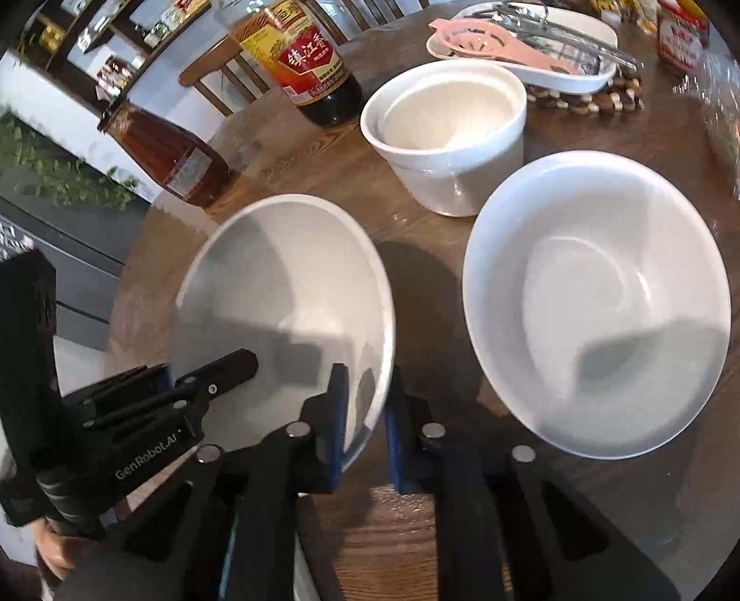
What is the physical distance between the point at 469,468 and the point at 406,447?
20 mm

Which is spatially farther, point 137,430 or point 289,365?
point 289,365

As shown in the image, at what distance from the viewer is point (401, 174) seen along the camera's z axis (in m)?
0.135

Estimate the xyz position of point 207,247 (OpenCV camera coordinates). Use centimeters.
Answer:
(-9.4, -3.1, 15.0)

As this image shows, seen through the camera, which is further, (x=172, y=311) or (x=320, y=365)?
(x=172, y=311)

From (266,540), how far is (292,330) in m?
0.136

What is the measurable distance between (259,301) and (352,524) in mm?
143

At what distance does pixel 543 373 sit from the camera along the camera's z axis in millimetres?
112

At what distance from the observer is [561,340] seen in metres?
0.114

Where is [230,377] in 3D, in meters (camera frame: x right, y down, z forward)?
(-0.076, 0.042, 0.144)

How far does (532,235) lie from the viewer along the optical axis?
11.4 centimetres

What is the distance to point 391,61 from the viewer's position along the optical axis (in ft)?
0.839

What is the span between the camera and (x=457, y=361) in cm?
13.6

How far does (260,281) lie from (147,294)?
29.6 cm

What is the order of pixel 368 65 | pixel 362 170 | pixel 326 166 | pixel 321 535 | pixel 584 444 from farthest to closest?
pixel 368 65 → pixel 326 166 → pixel 362 170 → pixel 321 535 → pixel 584 444

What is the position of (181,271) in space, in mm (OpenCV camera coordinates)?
(-220, -34, 291)

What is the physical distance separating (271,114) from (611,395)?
17.76 inches

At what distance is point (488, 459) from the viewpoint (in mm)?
69

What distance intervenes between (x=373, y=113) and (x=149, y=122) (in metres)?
0.263

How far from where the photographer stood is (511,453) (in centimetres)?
6.8

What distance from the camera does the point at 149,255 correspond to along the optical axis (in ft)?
1.228

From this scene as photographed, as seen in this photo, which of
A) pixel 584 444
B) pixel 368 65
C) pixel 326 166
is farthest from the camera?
pixel 368 65

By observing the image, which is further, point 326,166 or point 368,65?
point 368,65
